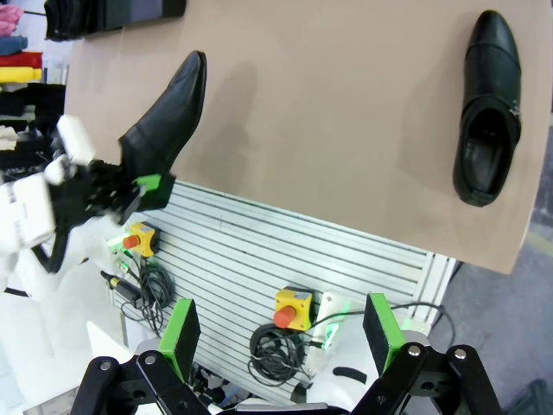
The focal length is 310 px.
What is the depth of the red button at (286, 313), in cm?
62.0
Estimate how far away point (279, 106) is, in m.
0.49
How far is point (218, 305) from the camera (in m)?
0.83
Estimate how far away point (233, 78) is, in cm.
52.0
